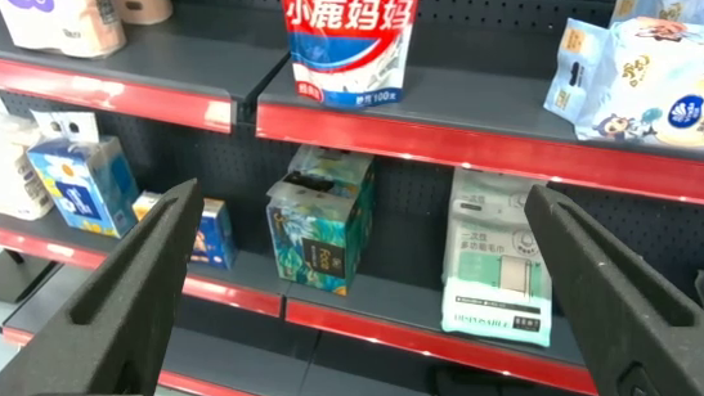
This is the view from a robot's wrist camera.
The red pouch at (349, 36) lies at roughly 0.450 metres from the camera.
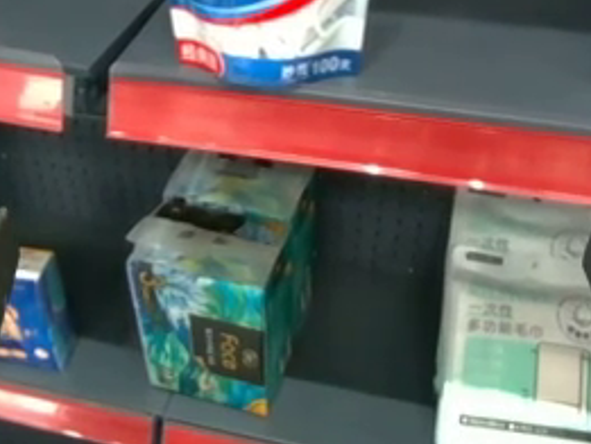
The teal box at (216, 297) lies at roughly 0.655 metres from the camera.
